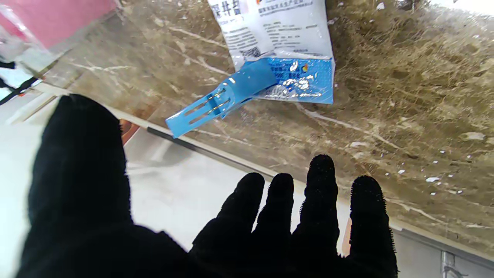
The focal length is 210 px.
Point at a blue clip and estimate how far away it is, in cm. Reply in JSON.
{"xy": [254, 77], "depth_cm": 21.1}
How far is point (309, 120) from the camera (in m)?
0.282
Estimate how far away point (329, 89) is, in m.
0.184
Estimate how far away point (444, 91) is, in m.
0.172
